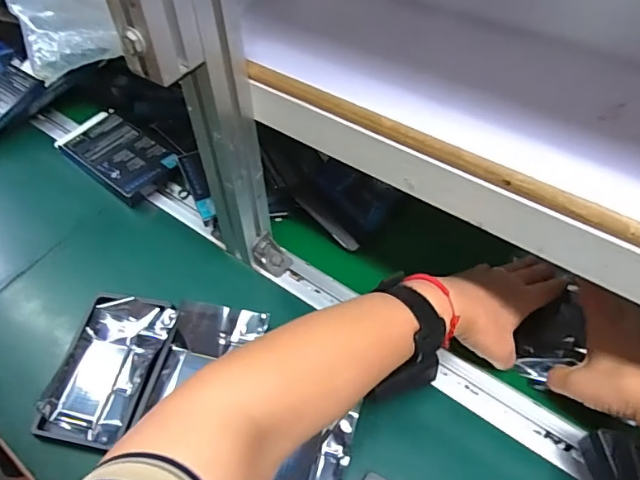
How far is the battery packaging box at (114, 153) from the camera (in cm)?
67.6
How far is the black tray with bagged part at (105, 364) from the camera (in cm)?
49.7
